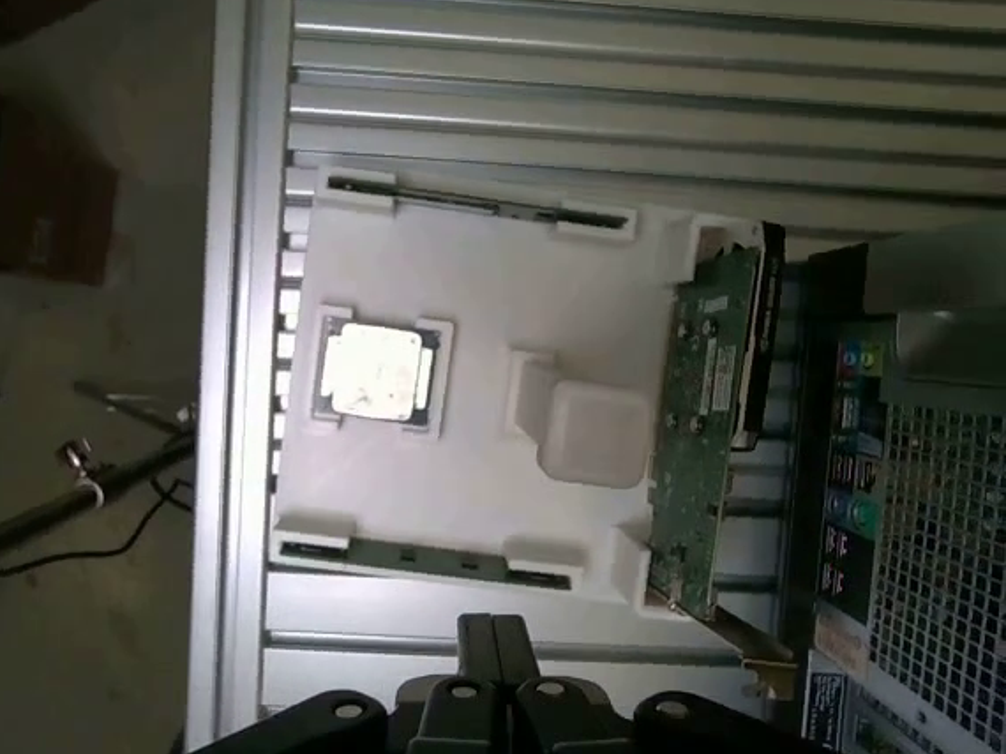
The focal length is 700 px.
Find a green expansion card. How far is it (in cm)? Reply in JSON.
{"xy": [710, 334], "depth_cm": 28.6}
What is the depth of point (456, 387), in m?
0.34
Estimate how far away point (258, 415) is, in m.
0.34
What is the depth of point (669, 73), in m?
0.34
